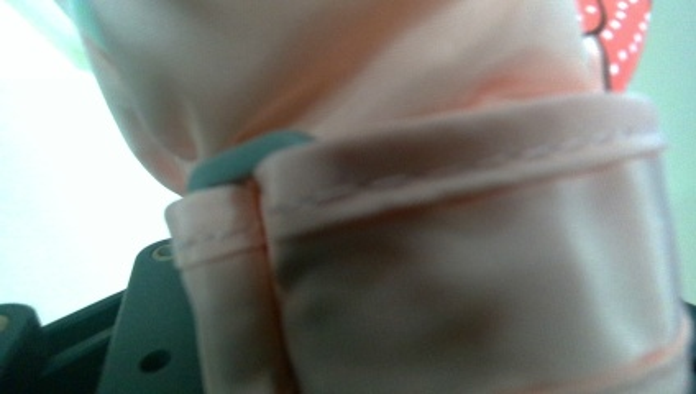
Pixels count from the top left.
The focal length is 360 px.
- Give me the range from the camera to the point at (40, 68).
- Roughly 8.3 in
